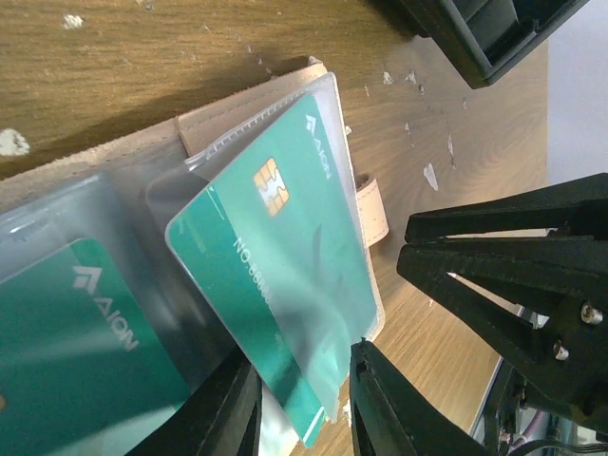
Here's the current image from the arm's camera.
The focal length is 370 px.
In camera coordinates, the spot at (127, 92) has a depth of 7.4 centimetres.
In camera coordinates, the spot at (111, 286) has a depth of 6.6 centimetres.
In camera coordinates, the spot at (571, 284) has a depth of 11.1 centimetres.
